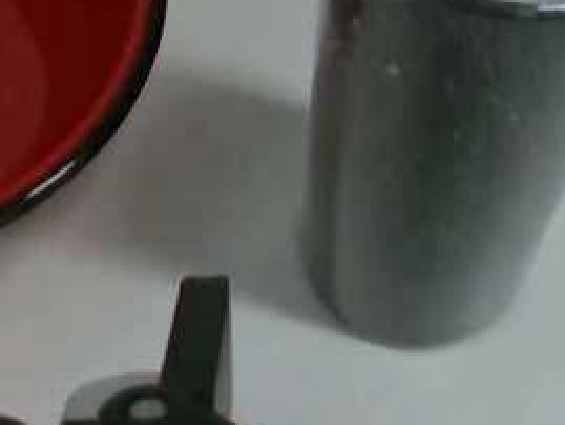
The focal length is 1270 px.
| pixel (442, 379) to pixel (534, 81) straight line (inches) | 5.6 |
| measured depth of pixel (124, 289) (inches) | 14.0 |
| depth to pixel (278, 371) (inches) | 13.6 |
| camera depth of pixel (3, 371) (inches) | 13.5 |
| nearest to cam (pixel (183, 169)|pixel (534, 81)) | pixel (534, 81) |
| pixel (469, 261) observed depth (inches) | 11.8 |
